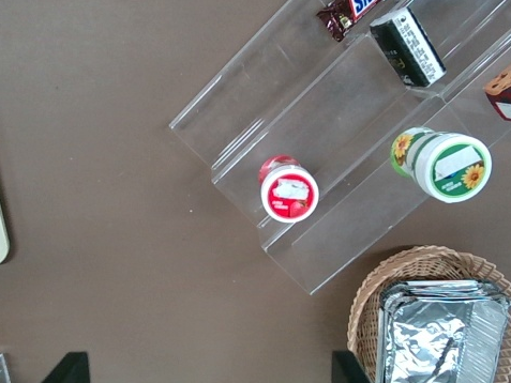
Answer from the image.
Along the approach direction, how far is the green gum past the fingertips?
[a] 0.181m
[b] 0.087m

a

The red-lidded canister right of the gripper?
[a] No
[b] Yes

b

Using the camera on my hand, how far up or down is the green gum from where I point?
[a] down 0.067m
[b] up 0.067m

b

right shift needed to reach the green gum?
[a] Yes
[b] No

a

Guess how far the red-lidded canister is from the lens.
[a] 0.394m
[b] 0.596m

a

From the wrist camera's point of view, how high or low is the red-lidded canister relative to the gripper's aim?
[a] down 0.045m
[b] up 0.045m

b

